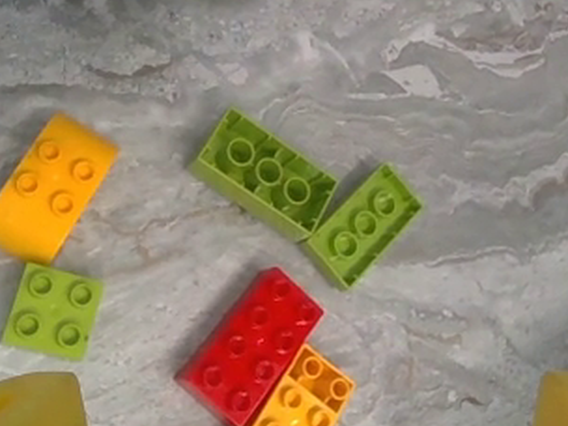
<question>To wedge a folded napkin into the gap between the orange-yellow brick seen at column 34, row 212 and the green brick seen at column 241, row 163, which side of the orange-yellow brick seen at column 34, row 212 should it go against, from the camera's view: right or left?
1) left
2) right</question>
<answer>2) right</answer>
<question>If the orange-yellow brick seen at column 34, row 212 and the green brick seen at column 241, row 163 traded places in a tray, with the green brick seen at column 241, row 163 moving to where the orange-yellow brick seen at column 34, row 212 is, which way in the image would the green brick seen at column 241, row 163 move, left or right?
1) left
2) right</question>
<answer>1) left</answer>
